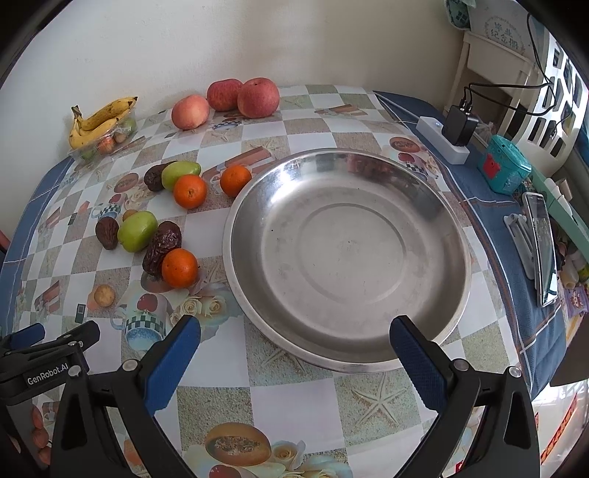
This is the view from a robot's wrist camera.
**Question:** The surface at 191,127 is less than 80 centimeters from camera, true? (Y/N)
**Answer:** Y

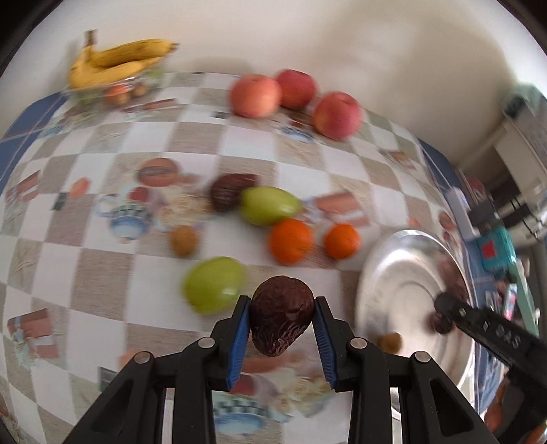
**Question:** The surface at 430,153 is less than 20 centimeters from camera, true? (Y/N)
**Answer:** N

